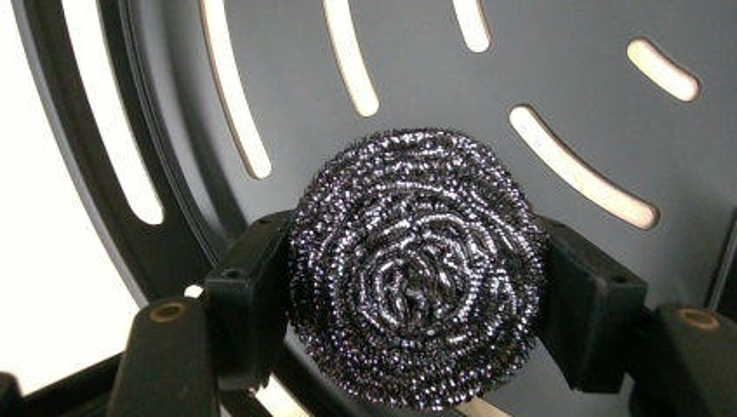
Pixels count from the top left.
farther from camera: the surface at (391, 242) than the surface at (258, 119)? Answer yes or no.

no

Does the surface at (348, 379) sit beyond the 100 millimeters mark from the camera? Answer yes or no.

no

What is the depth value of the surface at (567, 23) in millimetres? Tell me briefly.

116 millimeters, roughly.

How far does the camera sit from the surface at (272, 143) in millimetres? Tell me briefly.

The depth is 124 millimeters.

